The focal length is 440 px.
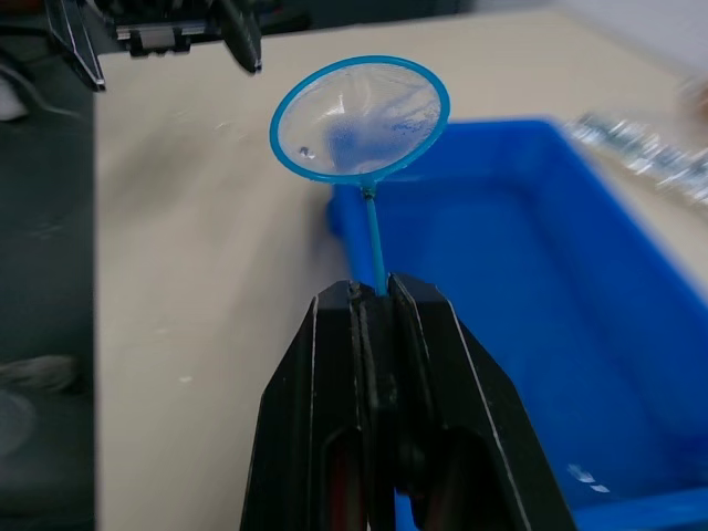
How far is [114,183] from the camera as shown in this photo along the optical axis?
0.415 m

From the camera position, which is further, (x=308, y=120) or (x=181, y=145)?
(x=181, y=145)

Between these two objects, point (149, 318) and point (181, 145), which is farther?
point (181, 145)

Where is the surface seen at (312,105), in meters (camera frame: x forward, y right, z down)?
(0.188, -0.018, -0.068)

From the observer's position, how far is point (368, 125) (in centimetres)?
18.1

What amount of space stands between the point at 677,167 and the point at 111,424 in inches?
21.68

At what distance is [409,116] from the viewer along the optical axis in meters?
0.175

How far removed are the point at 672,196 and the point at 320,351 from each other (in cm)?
48.1

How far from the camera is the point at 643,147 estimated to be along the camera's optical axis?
463 millimetres

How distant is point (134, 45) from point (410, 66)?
0.630 ft

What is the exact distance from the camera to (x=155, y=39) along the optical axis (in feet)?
0.886

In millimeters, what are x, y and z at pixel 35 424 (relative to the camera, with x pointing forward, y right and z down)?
(364, -272, 138)

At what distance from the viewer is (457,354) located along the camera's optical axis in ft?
0.214

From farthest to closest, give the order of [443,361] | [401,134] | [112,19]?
[112,19]
[401,134]
[443,361]

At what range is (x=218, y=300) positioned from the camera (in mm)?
324

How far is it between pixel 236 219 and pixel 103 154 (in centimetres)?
18.2

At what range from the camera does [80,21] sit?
23.0 cm
